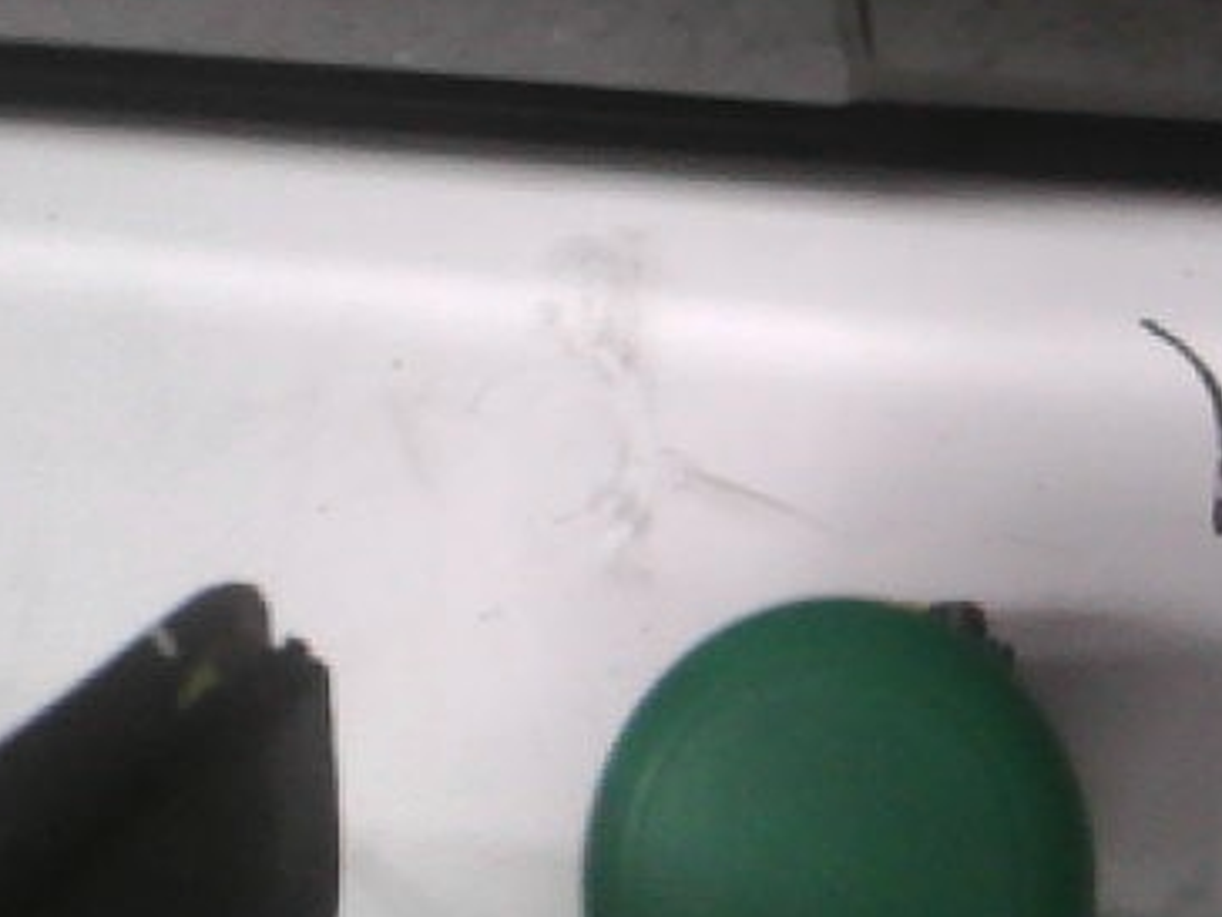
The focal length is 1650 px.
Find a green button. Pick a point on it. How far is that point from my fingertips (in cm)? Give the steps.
Where the fingertips would meet: at (854, 693), depth ≈ 11.7 cm
Green button: at (840, 841), depth ≈ 12.2 cm
Forward = object depth - fingertip depth = 12.2 - 11.7 = 0.5 cm
Right of the fingertips ≈ -0.1 cm
Down from the fingertips ≈ 1.2 cm
Straight-line distance = sqrt(forward^2 + right^2 + down^2) = sqrt(0.5^2 + (-0.1)^2 + 1.2^2) = 1.3 cm
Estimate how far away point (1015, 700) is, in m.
0.127
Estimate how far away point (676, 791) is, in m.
0.126
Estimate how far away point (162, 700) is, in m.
0.094
